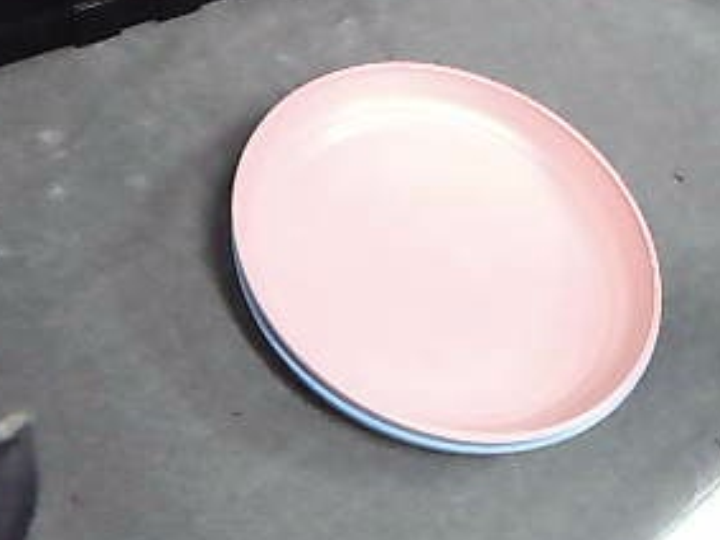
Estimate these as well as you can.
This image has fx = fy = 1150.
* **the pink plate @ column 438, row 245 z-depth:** 544 millimetres.
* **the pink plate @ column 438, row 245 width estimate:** 202 millimetres.
